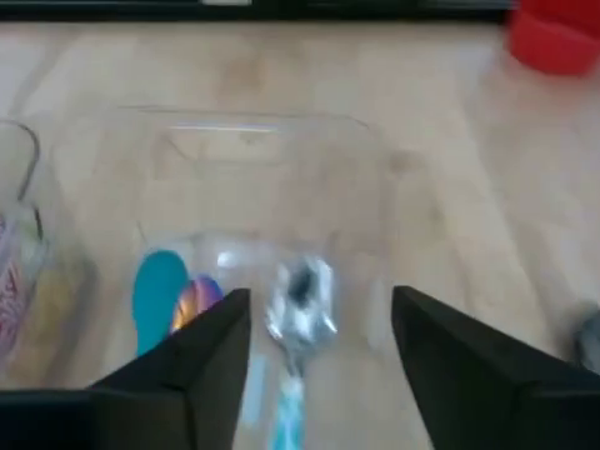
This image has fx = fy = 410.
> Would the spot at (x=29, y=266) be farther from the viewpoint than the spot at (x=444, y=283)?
no
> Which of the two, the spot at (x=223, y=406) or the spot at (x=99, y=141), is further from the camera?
spot at (x=99, y=141)
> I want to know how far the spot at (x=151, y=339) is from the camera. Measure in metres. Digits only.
0.241
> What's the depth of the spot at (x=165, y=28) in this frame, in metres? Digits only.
0.440
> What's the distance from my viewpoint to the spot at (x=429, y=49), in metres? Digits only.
0.439
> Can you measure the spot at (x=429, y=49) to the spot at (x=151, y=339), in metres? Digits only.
0.397
